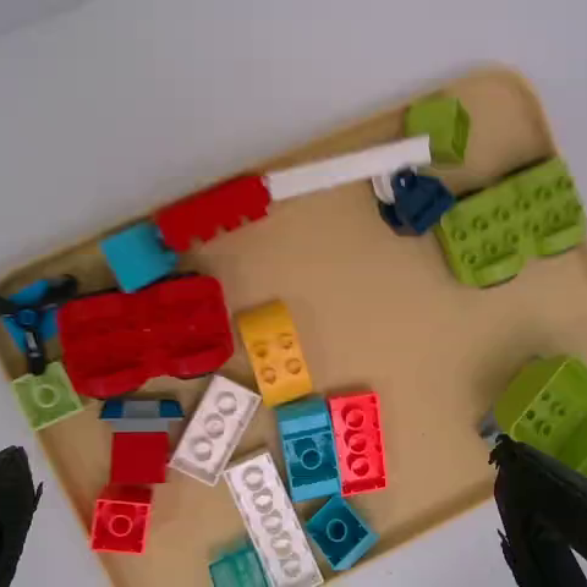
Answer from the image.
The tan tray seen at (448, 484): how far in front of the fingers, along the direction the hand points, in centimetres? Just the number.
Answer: 16.9
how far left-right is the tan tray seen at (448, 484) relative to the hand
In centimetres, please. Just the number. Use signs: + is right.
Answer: +12.8
